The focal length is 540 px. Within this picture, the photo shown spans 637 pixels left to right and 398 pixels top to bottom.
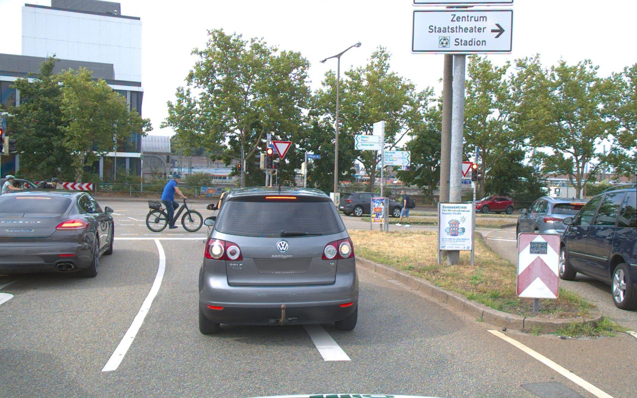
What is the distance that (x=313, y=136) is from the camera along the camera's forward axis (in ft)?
152

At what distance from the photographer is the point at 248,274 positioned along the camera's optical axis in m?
5.29

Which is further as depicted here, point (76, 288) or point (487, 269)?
point (487, 269)

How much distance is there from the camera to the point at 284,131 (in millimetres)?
43371

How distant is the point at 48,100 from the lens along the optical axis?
39.9 m

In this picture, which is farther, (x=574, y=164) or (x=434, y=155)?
(x=574, y=164)

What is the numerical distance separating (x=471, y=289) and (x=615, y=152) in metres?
57.5

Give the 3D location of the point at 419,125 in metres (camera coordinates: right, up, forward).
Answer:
(8.27, 5.81, 46.14)

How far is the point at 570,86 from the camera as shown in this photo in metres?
52.8

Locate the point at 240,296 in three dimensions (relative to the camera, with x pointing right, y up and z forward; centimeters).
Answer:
(-81, -94, 525)

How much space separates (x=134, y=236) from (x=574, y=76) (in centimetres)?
4977

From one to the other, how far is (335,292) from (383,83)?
144 ft

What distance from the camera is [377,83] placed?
4410cm

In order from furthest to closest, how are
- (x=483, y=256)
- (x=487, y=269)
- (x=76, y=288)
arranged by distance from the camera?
(x=483, y=256), (x=487, y=269), (x=76, y=288)

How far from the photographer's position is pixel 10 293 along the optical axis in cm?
774

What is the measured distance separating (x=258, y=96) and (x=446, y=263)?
38048mm

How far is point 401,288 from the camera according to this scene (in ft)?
28.3

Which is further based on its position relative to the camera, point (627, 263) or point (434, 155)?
point (434, 155)

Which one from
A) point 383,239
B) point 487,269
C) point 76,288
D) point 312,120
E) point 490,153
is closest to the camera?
point 76,288

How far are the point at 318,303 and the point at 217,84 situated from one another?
132 feet

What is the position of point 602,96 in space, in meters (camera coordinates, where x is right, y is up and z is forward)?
(29.96, 10.21, 57.61)

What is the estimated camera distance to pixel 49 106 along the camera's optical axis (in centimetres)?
4017

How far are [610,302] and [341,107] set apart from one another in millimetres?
37080
